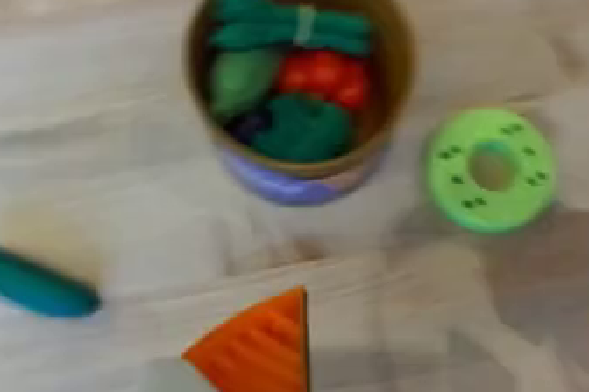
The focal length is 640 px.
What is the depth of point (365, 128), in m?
0.42
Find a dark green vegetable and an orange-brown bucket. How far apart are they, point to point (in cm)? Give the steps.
Dark green vegetable: pixel (23, 282), depth ≈ 41.1 cm
Orange-brown bucket: pixel (312, 184), depth ≈ 39.9 cm
Offset across the image ≈ 19.6 cm
Depth offset = 41.1 - 39.9 = 1.2 cm
Total distance = sqrt(offset across the image^2 + depth offset^2) = sqrt(19.6^2 + 1.2^2) = 19.6 cm
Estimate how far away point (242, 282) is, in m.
0.45
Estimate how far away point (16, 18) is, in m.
0.48
